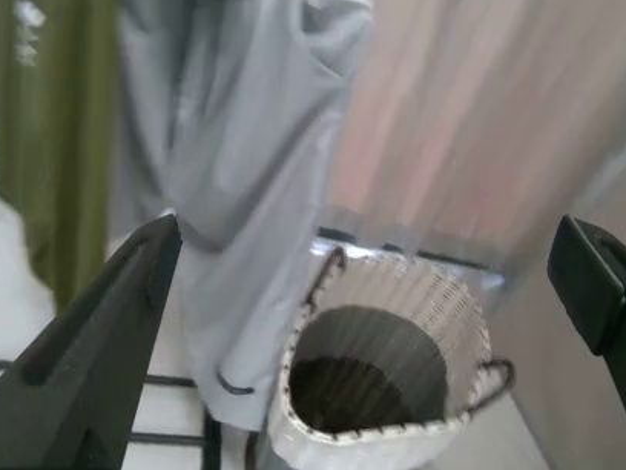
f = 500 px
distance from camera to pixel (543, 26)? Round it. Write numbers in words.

One hundred forty-four centimetres

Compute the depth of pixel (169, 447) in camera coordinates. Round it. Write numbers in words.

One hundred two centimetres

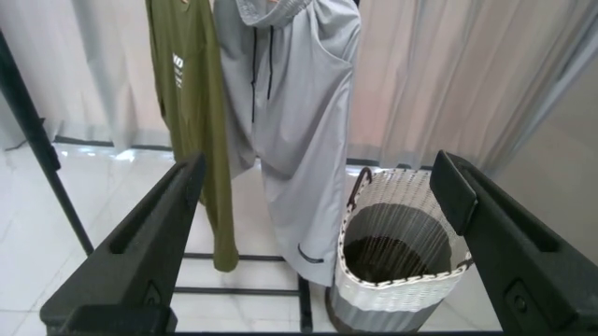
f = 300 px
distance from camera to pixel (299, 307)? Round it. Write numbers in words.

One hundred four centimetres

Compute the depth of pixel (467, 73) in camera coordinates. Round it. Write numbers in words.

One hundred forty-nine centimetres

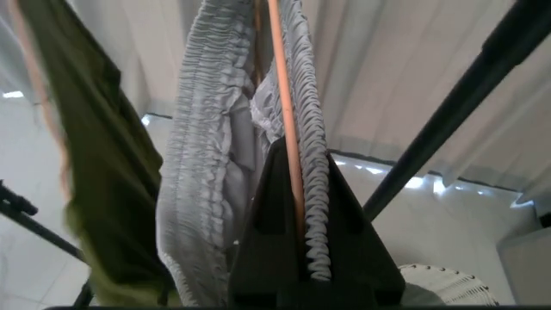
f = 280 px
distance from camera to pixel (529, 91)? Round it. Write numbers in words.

Ninety-nine centimetres

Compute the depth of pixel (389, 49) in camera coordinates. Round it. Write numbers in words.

Ninety-eight centimetres

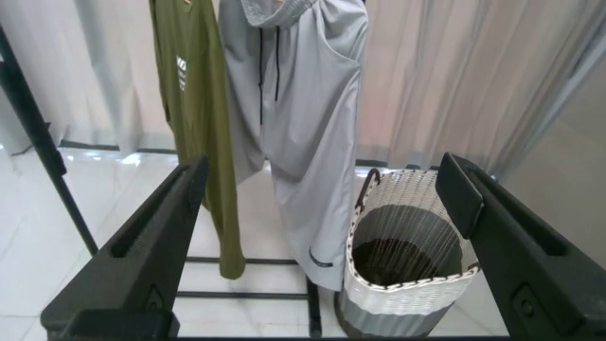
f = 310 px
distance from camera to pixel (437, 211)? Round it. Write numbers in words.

One hundred four centimetres

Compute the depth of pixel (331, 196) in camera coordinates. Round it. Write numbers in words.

Sixty-five centimetres

